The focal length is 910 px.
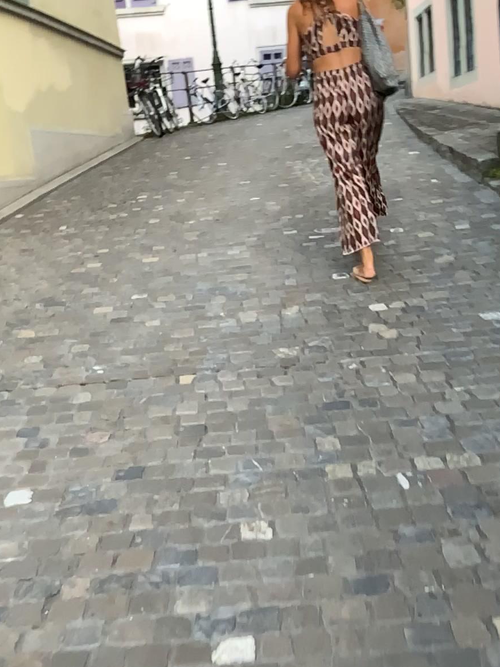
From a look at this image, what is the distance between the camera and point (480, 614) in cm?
207

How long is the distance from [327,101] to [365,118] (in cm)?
22

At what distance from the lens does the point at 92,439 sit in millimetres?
3138

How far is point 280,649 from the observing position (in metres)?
2.01

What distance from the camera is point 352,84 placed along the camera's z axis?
464cm

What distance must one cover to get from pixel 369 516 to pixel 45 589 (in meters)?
0.90

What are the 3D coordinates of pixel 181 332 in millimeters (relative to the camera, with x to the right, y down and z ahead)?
(-312, -3, 4175)

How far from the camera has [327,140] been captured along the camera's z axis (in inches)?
186

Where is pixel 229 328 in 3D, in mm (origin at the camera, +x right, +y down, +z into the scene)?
(-97, -23, 4175)

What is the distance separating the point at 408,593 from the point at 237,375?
1.57m

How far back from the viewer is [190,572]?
233 cm

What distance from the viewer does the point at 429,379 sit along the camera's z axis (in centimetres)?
339

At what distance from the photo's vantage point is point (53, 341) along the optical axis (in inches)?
166

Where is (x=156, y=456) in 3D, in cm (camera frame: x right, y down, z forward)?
(-31, 40, 298)

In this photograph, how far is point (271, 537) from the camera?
246 centimetres
